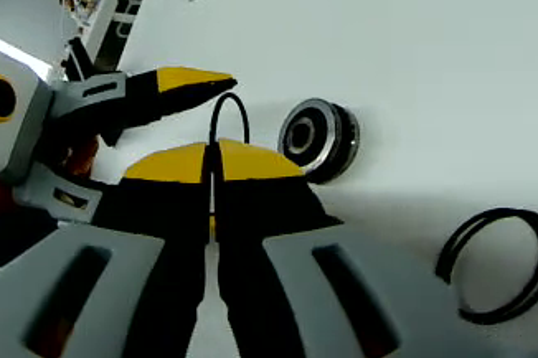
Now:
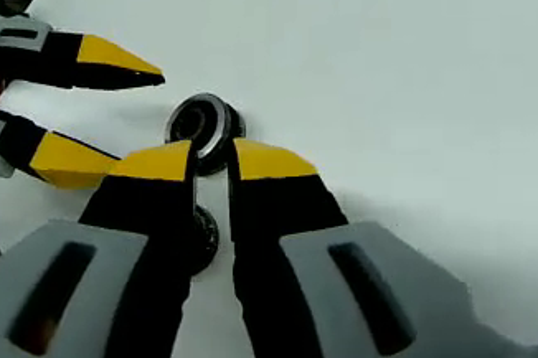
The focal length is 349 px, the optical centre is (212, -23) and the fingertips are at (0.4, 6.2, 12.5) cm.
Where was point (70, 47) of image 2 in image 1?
[149, 83]
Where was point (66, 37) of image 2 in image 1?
[143, 76]
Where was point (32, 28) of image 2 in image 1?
[111, 81]
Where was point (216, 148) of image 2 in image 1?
[329, 156]
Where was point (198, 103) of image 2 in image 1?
[305, 111]
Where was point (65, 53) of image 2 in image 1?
[146, 90]
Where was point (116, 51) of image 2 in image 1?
[190, 73]
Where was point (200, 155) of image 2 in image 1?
[311, 167]
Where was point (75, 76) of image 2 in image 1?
[160, 107]
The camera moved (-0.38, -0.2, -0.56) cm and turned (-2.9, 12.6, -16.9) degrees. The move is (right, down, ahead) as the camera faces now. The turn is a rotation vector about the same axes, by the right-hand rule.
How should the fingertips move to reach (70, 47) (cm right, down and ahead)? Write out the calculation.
Match in image 1: (149, 83)
Lens distortion: too large to triangulate
Depth by eye ≈ 17.5 cm
Right of the camera ≈ -7.7 cm
Down from the camera ≈ 3.8 cm
Offset = (right, down, depth) − fingertips = (-7.7, 3.8, 17.5) − (0.4, 6.2, 12.5) = (-8.1, -2.4, 5.0) cm
Between the fingers? no
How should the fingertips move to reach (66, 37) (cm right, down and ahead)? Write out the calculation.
Match in image 1: (143, 76)
Lens distortion: too large to triangulate
Depth by eye ≈ 18.0 cm
Right of the camera ≈ -8.1 cm
Down from the camera ≈ 3.3 cm
Offset = (right, down, depth) − fingertips = (-8.1, 3.3, 18.0) − (0.4, 6.2, 12.5) = (-8.5, -2.9, 5.5) cm
Between the fingers? no
